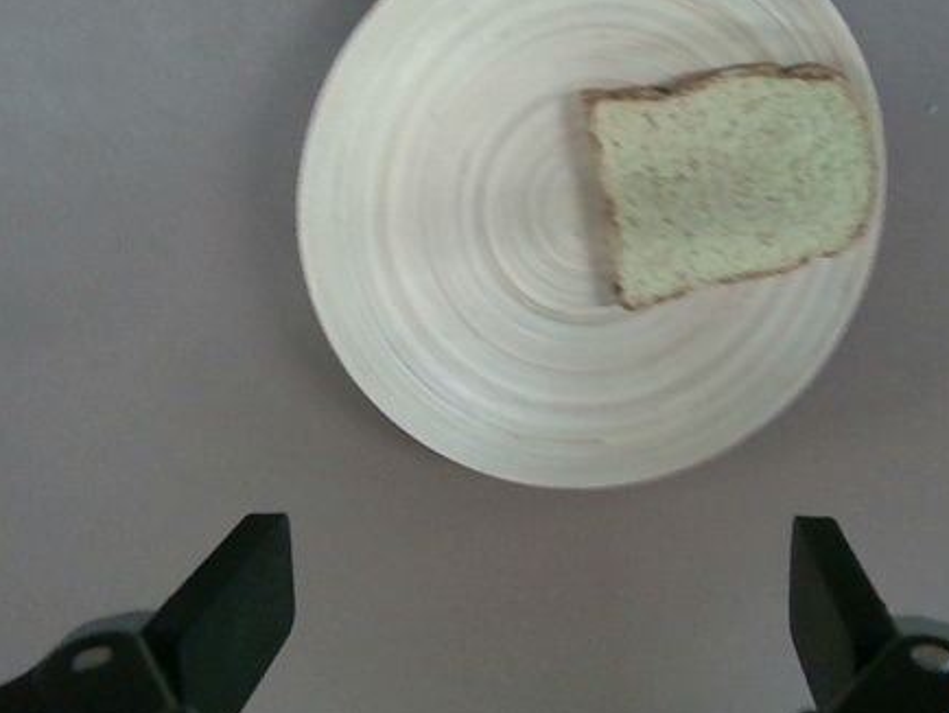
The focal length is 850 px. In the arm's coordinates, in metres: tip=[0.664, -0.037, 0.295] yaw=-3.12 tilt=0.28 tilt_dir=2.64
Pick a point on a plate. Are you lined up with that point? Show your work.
Plate: at (449, 224)
Spot straight below the gripper: (441, 252)
Gap right in the image: about 0.005 m
Gap up in the image: about 0.014 m
Image right, in the arm's axes = (cos(yaw), sin(yaw)) = (cos(-3.12), sin(-3.12)) = (-1.000, -0.022)
Image up, in the arm's axes = (-sin(yaw), cos(yaw)) = (0.022, -1.000)
Move = gap right * image right + gap up * image up = 0.005 * (-1.000, -0.022) + 0.014 * (0.022, -1.000) = (-0.005, -0.014) m
New position = tip + move = (0.664, -0.037) + (-0.005, -0.014) = (0.659, -0.051) m
Distance to move = sqrt((-0.005)^2 + (-0.014)^2) = 0.015 m
Lined up (within 0.02 m)? 0.015 < 0.02, so yes
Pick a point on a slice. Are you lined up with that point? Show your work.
Slice: at (735, 171)
Spot straight below the gripper: (441, 252)
Gap right in the image: about 0.152 m
Gap up in the image: about 0.035 m
Image right, in the arm's axes = (cos(yaw), sin(yaw)) = (cos(-3.12), sin(-3.12)) = (-1.000, -0.022)
Image up, in the arm's axes = (-sin(yaw), cos(yaw)) = (0.022, -1.000)
Move = gap right * image right + gap up * image up = 0.152 * (-1.000, -0.022) + 0.035 * (0.022, -1.000) = (-0.151, -0.038) m
New position = tip + move = (0.664, -0.037) + (-0.151, -0.038) = (0.513, -0.075) m
Distance to move = sqrt((-0.151)^2 + (-0.038)^2) = 0.156 m
Lined up (within 0.02 m)? 0.156 >= 0.02, so no
